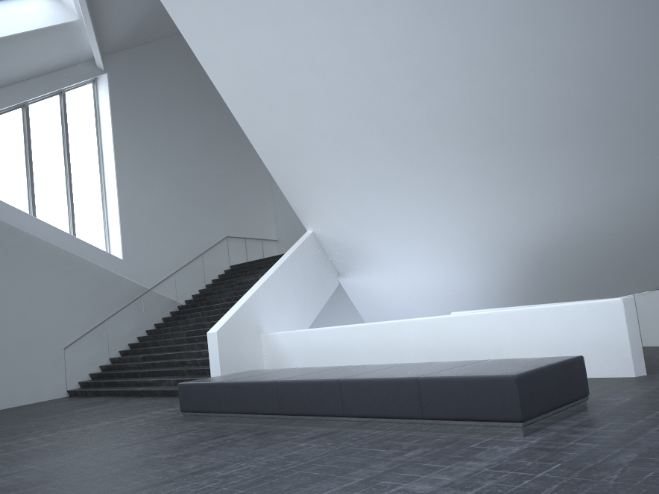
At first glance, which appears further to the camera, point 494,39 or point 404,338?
point 404,338

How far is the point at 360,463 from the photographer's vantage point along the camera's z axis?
5.83 meters

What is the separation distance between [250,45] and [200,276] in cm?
1164

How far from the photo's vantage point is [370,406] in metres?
7.36

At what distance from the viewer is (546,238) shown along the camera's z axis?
13.1 metres

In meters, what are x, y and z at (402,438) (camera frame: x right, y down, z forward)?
(0.74, 1.94, 6.69)

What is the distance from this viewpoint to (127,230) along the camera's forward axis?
803 inches

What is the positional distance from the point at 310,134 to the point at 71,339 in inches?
353

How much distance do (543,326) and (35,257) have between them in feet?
43.5

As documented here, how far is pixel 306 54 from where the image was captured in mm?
12242

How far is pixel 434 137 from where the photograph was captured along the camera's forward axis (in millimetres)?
12286

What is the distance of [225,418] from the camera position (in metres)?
9.30

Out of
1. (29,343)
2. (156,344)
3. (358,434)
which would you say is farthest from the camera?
(156,344)

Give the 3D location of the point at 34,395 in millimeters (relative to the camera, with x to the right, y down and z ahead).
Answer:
(-7431, 3739, 16804)

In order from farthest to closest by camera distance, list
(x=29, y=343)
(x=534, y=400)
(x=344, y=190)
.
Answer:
1. (x=29, y=343)
2. (x=344, y=190)
3. (x=534, y=400)

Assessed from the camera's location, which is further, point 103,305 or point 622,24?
point 103,305

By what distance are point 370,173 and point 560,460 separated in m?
9.96

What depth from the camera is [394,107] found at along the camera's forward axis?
12180mm

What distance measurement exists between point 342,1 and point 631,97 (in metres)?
4.67

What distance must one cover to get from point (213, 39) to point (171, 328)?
9.21m

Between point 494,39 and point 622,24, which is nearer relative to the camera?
point 622,24

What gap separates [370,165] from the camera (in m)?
14.2

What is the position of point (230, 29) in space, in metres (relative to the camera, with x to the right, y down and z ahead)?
(-1.91, -4.22, 12.81)
